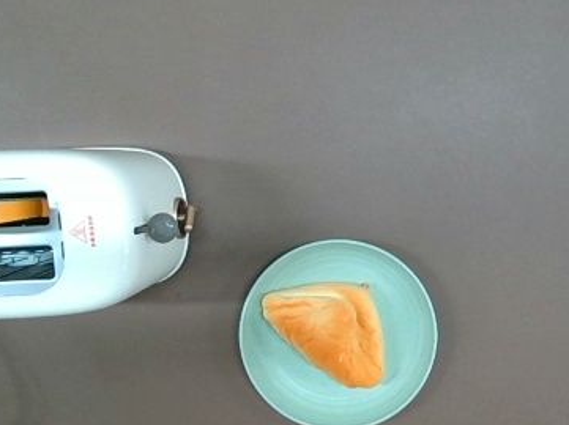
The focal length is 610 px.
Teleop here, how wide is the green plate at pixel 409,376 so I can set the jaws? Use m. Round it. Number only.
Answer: 0.20
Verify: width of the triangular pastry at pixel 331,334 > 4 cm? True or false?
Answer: True
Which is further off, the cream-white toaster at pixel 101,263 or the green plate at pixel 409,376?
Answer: green plate
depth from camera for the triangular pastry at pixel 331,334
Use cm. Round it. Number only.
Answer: 59
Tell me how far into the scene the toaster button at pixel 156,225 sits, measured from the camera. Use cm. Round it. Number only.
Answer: 49
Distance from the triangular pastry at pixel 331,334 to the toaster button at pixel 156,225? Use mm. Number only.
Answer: 196
